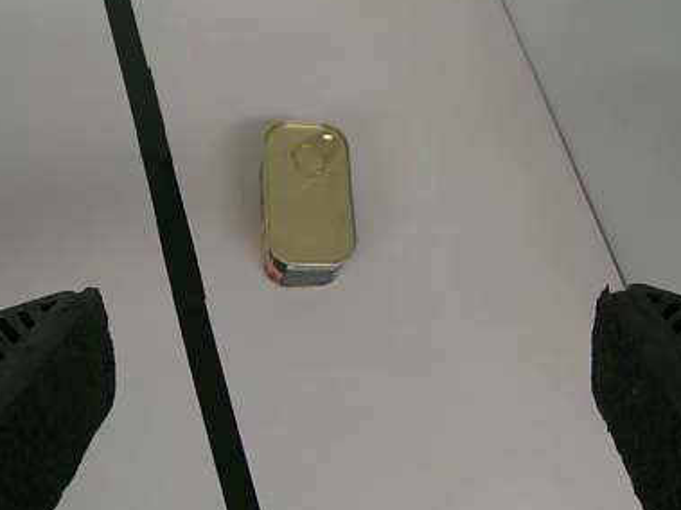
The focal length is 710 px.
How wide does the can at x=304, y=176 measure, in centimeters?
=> 6 cm.
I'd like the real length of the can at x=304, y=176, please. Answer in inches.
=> 4 in.
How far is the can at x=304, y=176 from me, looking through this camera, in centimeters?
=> 45 cm.
